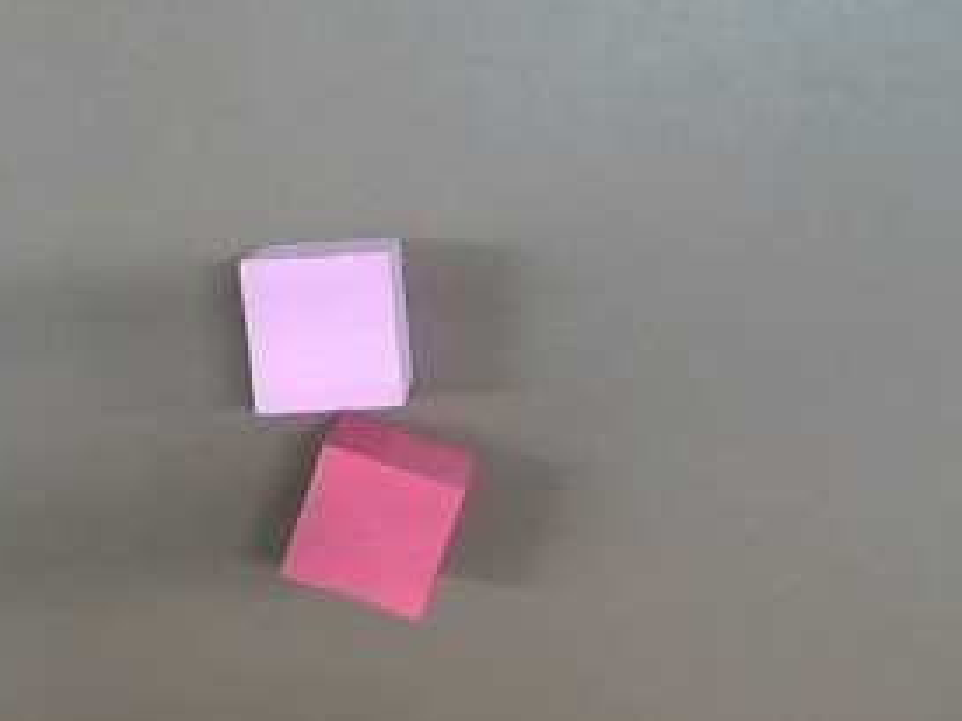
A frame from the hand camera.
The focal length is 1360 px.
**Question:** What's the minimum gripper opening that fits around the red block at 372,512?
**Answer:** About 61 millimetres across.

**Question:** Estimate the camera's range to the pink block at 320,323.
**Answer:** That's 525 millimetres.

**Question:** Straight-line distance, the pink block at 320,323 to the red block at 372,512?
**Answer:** It comes to 80 millimetres.

